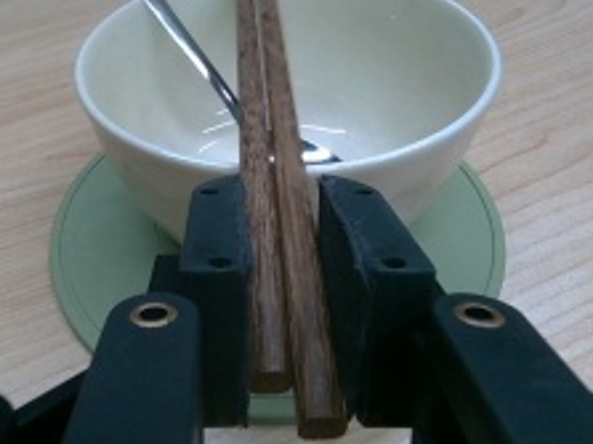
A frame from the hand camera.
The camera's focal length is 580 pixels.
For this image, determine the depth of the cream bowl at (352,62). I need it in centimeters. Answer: 21.6
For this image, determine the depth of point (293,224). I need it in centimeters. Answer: 10.3
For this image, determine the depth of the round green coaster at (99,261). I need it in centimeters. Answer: 19.2
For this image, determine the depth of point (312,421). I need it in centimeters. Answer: 8.1
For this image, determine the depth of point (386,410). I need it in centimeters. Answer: 8.2
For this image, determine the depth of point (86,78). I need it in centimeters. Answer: 15.6
